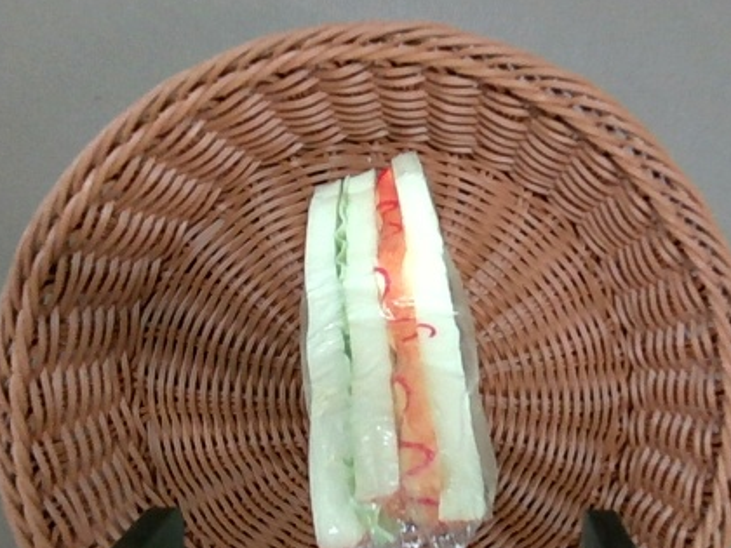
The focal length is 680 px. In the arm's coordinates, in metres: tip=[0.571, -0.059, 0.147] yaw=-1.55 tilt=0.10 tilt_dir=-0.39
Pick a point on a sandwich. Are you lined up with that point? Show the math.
Sandwich: at (395, 373)
Spot straight below the gripper: (390, 493)
Error right in the image: about 0.002 m
Error up in the image: about 0.029 m
Image right, in the arm's axes = (cos(yaw), sin(yaw)) = (cos(-1.55), sin(-1.55)) = (0.021, -1.000)
Image up, in the arm's axes = (-sin(yaw), cos(yaw)) = (1.000, 0.021)
Move = error right * image right + error up * image up = 0.002 * (0.021, -1.000) + 0.029 * (1.000, 0.021) = (0.029, -0.001) m
New position = tip + move = (0.571, -0.059) + (0.029, -0.001) = (0.600, -0.060) m
Distance to move = sqrt(0.029^2 + (-0.001)^2) = 0.029 m
Lined up (within 0.02 m)? 0.029 >= 0.02, so no
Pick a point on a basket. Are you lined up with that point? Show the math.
Basket: at (140, 329)
Spot straight below the gripper: (390, 493)
Error right in the image: about -0.110 m
Error up in the image: about 0.033 m
Image right, in the arm's axes = (cos(yaw), sin(yaw)) = (cos(-1.55), sin(-1.55)) = (0.021, -1.000)
Image up, in the arm's axes = (-sin(yaw), cos(yaw)) = (1.000, 0.021)
Move = error right * image right + error up * image up = -0.110 * (0.021, -1.000) + 0.033 * (1.000, 0.021) = (0.031, 0.111) m
New position = tip + move = (0.571, -0.059) + (0.031, 0.111) = (0.602, 0.052) m
Distance to move = sqrt(0.031^2 + 0.111^2) = 0.115 m
Lined up (within 0.02 m)? 0.115 >= 0.02, so no
